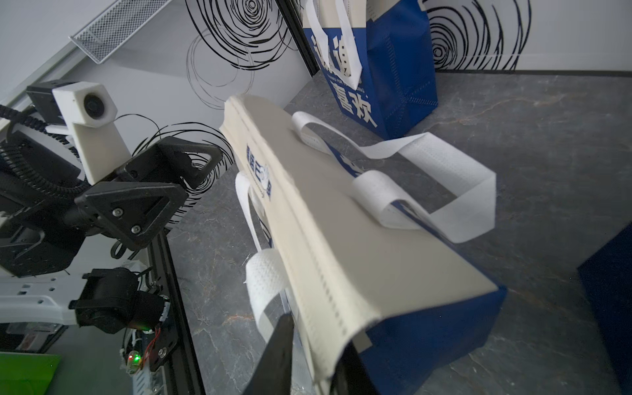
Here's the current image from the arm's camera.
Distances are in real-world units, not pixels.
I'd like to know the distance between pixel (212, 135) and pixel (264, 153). 657 mm
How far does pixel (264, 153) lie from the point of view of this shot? 128 mm
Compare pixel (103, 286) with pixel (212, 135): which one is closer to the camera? Pixel (103, 286)
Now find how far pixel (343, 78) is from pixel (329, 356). 411 mm
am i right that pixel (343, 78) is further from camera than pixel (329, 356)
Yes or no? Yes
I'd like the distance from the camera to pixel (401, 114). 393 mm
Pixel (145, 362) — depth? 418 mm
